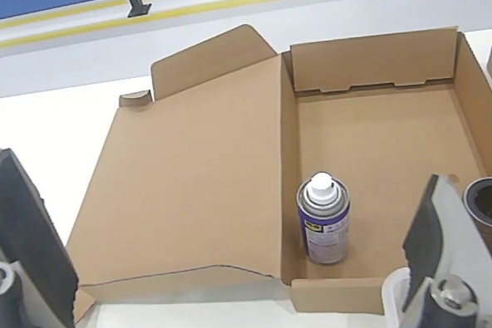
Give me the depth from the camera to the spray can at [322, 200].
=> 12.7 in
